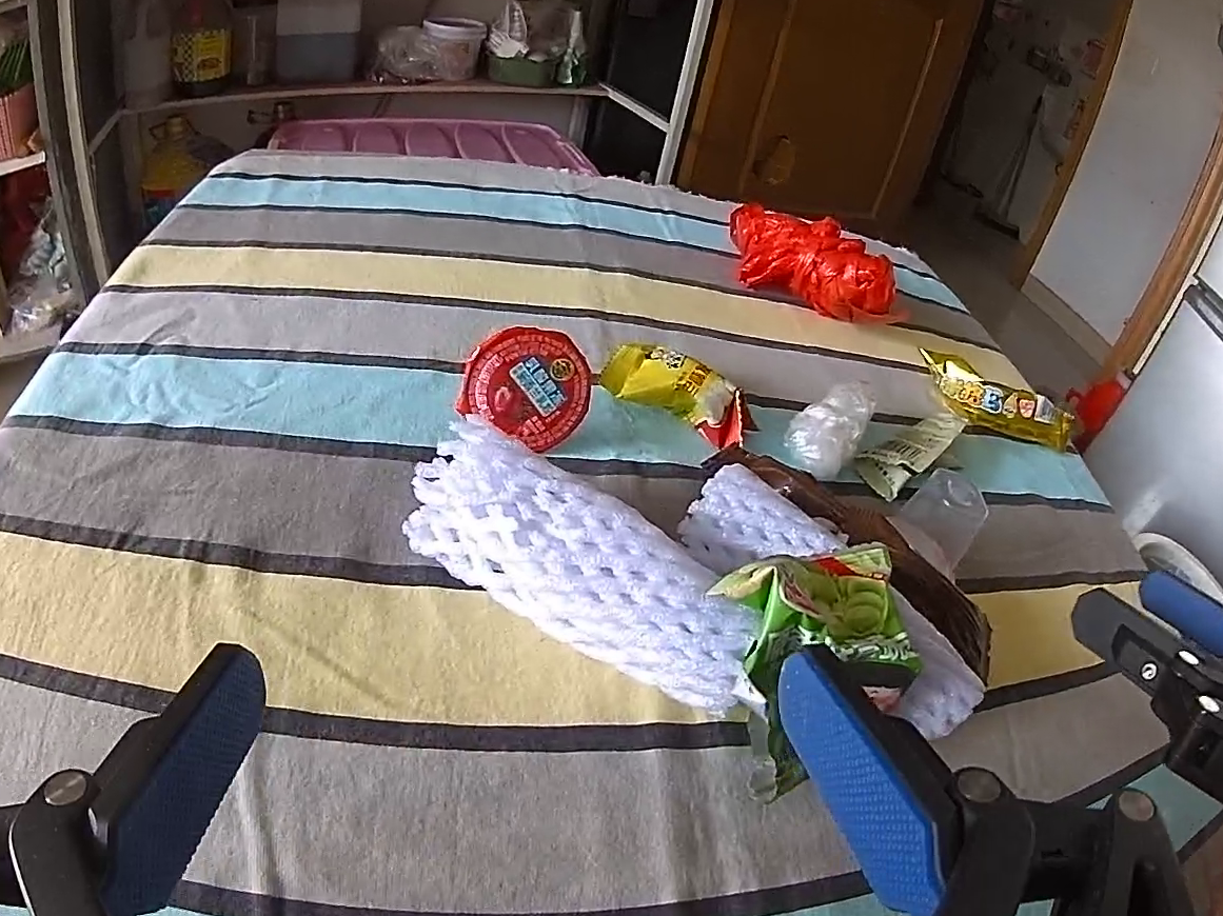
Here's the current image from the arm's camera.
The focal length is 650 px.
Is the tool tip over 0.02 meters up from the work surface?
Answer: Yes
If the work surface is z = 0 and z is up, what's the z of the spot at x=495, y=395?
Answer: 0.021 meters
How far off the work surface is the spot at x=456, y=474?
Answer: 0.032 meters
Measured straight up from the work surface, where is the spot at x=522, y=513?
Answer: 0.033 meters
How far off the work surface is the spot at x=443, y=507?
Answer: 0.025 meters
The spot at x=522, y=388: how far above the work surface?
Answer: 0.023 meters
